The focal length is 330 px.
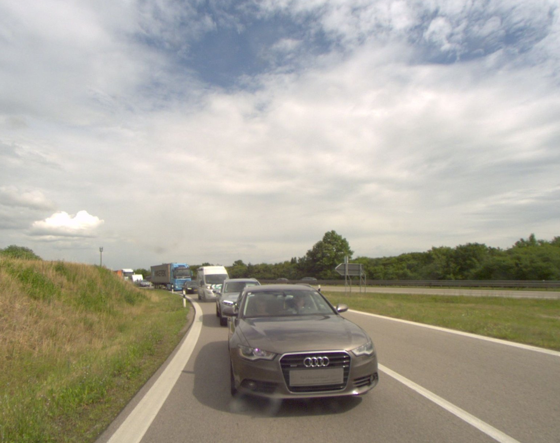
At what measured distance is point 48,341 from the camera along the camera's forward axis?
26.8ft

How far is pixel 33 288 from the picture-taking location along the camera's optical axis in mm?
11717

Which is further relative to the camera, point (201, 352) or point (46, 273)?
point (46, 273)

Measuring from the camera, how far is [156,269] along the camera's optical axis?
54735mm

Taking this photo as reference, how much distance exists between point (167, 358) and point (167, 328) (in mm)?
4347

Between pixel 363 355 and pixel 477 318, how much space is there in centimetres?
1394

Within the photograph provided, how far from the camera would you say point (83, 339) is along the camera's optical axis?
9562 millimetres

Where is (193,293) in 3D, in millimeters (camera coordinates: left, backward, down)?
(10139, -36748, 8215)

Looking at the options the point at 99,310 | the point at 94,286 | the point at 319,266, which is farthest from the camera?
the point at 319,266

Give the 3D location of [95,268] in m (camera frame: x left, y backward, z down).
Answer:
(15.91, -26.70, 3.87)

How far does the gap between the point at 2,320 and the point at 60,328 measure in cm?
185

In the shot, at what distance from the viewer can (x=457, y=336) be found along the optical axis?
29.9 ft

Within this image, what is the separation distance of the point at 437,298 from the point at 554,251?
3803 cm

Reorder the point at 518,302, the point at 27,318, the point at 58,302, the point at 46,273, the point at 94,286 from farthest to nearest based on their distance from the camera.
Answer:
1. the point at 518,302
2. the point at 94,286
3. the point at 46,273
4. the point at 58,302
5. the point at 27,318

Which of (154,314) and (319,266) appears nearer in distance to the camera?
(154,314)

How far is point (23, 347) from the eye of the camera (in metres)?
7.25

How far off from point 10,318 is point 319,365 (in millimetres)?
9675

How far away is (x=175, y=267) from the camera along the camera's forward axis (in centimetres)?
4456

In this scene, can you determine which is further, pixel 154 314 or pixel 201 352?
pixel 154 314

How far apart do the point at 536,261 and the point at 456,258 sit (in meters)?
10.4

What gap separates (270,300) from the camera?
5438mm

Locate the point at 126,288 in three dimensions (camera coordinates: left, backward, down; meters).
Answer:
(12.29, -24.73, 5.24)

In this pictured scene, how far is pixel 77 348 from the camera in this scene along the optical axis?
29.1 feet
